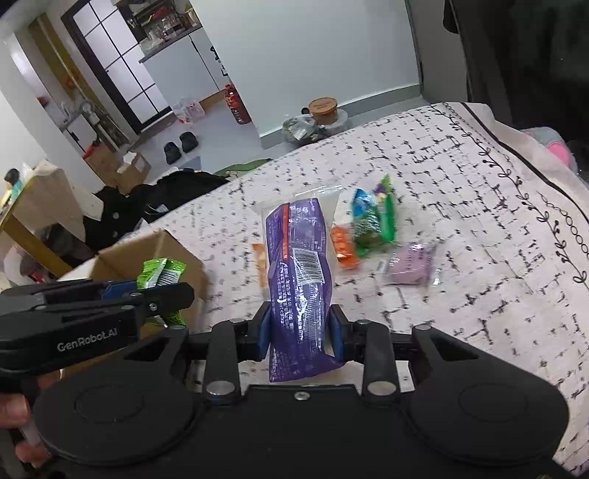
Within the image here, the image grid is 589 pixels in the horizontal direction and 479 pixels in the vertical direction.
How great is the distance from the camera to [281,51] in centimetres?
105.3

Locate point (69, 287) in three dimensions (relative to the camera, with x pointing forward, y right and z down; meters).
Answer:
(0.148, -0.172, 0.033)

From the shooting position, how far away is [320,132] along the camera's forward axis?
3.947 feet

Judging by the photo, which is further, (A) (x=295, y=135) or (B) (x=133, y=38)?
(B) (x=133, y=38)

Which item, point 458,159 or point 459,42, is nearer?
point 458,159

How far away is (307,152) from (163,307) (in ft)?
1.153

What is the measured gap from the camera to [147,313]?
0.133 m

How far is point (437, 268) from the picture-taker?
0.801 feet

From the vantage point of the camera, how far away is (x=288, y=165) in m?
0.429

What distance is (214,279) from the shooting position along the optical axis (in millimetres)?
354

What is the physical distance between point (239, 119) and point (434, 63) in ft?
3.997

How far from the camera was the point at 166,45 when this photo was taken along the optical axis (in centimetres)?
168.0

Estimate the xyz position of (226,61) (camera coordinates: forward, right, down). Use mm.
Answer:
(1056, -352, -853)

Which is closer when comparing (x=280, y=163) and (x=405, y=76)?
(x=280, y=163)

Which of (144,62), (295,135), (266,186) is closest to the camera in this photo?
(266,186)

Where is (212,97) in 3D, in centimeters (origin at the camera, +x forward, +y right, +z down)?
(215.6, -80.5, -132.4)

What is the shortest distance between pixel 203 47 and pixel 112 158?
1189 millimetres

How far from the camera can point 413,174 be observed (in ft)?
1.035

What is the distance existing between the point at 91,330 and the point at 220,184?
1.145 meters

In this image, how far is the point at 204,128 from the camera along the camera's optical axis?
1890 mm

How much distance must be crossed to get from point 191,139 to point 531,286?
196.3 centimetres

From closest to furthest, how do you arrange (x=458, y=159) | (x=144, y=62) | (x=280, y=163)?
(x=458, y=159) → (x=280, y=163) → (x=144, y=62)

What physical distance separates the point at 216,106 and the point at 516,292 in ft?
8.089
